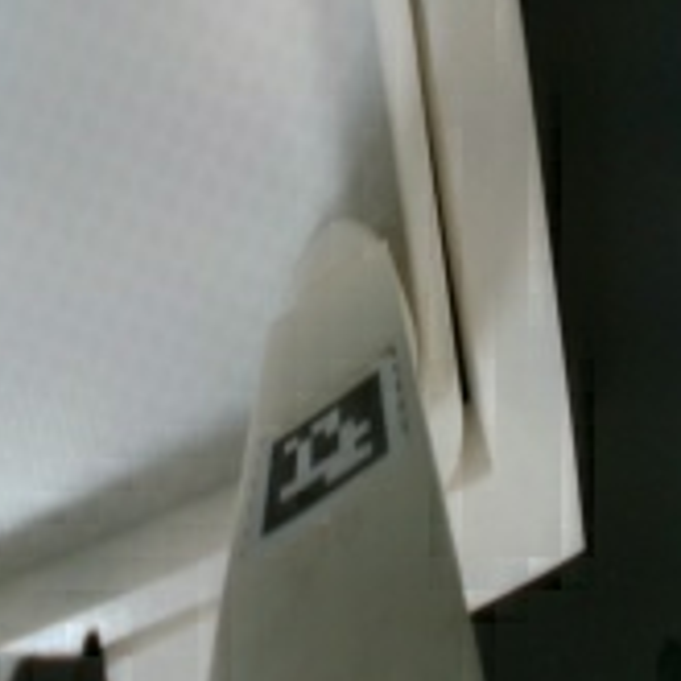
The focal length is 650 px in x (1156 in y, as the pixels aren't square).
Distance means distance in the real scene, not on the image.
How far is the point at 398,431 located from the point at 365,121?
87 millimetres

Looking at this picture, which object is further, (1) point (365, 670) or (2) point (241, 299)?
(2) point (241, 299)

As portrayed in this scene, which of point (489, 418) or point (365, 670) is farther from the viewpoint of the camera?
point (489, 418)

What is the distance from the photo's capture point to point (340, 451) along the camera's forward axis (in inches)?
4.13

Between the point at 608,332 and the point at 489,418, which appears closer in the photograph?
the point at 489,418

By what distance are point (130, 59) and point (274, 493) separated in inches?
3.93

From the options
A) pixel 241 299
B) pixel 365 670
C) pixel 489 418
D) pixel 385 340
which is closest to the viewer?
pixel 365 670

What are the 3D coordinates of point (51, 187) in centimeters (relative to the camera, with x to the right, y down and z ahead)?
(-7.9, -2.4, 18.0)

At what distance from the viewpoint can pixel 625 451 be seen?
0.647 feet

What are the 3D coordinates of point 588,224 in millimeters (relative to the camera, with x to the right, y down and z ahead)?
(70, -18, 185)

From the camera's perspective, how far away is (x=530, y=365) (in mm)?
162

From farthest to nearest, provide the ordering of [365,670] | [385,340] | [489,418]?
1. [489,418]
2. [385,340]
3. [365,670]

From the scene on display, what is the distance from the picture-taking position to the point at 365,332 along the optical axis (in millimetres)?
115

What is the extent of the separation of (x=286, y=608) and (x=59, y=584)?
127 millimetres

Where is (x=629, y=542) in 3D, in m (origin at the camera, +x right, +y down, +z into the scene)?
(0.089, 0.035, 0.202)

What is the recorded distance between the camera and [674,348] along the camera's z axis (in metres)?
0.192

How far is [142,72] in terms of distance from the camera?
0.575 ft

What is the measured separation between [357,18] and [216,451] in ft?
0.265

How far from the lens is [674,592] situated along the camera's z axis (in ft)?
0.673

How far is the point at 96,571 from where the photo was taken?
18.5cm

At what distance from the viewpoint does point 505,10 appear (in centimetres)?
14.8

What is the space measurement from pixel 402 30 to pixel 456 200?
26mm
